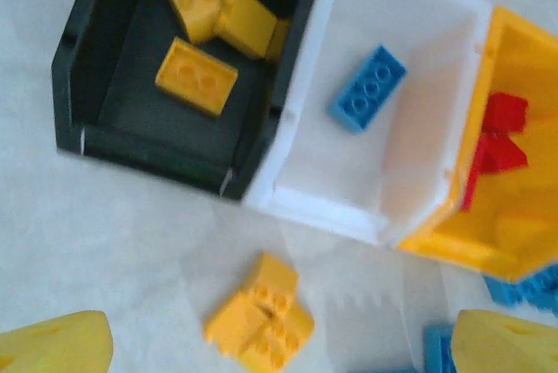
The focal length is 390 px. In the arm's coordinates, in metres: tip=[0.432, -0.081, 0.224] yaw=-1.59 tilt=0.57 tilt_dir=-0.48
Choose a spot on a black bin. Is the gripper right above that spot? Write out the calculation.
Black bin: pixel (68, 75)
Spot straight below the gripper: (203, 246)
Error right in the image ≈ -0.076 m
Error up in the image ≈ 0.097 m
Image right, in the arm's axes = (cos(yaw), sin(yaw)) = (cos(-1.59), sin(-1.59)) = (-0.019, -1.000)
Image up, in the arm's axes = (-sin(yaw), cos(yaw)) = (1.000, -0.019)
Move = error right · image right + error up · image up = -0.076 · (-0.019, -1.000) + 0.097 · (1.000, -0.019) = (0.098, 0.074) m
Goal = tip + move = (0.432, -0.081) + (0.098, 0.074) = (0.530, -0.007) m
Distance to move = √(0.098² + 0.074²) = 0.123 m
Lined up (within 0.02 m)? 0.123 ≥ 0.02, so no
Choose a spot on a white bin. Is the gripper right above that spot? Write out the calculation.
White bin: pixel (412, 144)
Spot straight below the gripper: (203, 246)
Error right in the image ≈ 0.150 m
Error up in the image ≈ 0.075 m
Image right, in the arm's axes = (cos(yaw), sin(yaw)) = (cos(-1.59), sin(-1.59)) = (-0.019, -1.000)
Image up, in the arm's axes = (-sin(yaw), cos(yaw)) = (1.000, -0.019)
Move = error right · image right + error up · image up = 0.150 · (-0.019, -1.000) + 0.075 · (1.000, -0.019) = (0.072, -0.151) m
Goal = tip + move = (0.432, -0.081) + (0.072, -0.151) = (0.504, -0.232) m
Distance to move = √(0.072² + (-0.151)²) = 0.167 m
Lined up (within 0.02 m)? 0.167 ≥ 0.02, so no
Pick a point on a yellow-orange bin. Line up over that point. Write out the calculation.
Yellow-orange bin: pixel (549, 144)
Spot straight below the gripper: (203, 246)
Error right in the image ≈ 0.278 m
Error up in the image ≈ 0.078 m
Image right, in the arm's axes = (cos(yaw), sin(yaw)) = (cos(-1.59), sin(-1.59)) = (-0.019, -1.000)
Image up, in the arm's axes = (-sin(yaw), cos(yaw)) = (1.000, -0.019)
Move = error right · image right + error up · image up = 0.278 · (-0.019, -1.000) + 0.078 · (1.000, -0.019) = (0.073, -0.279) m
Goal = tip + move = (0.432, -0.081) + (0.073, -0.279) = (0.505, -0.360) m
Distance to move = √(0.073² + (-0.279)²) = 0.288 m
Lined up before moving (within 0.02 m)? 0.288 ≥ 0.02, so no
